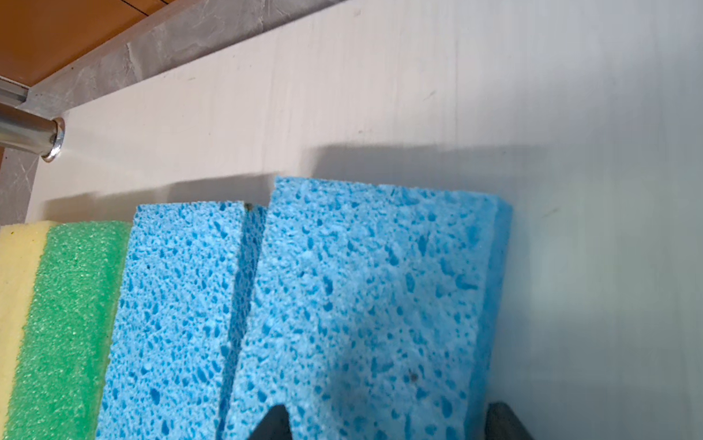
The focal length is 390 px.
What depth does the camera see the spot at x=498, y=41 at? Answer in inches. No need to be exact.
4 in
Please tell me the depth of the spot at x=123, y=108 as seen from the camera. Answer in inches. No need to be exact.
10 in
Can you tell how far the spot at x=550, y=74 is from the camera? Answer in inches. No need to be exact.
4 in
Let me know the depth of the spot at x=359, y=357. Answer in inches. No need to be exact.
4 in
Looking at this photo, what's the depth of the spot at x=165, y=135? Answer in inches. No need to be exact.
8 in
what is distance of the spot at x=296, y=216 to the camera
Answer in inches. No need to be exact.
5 in
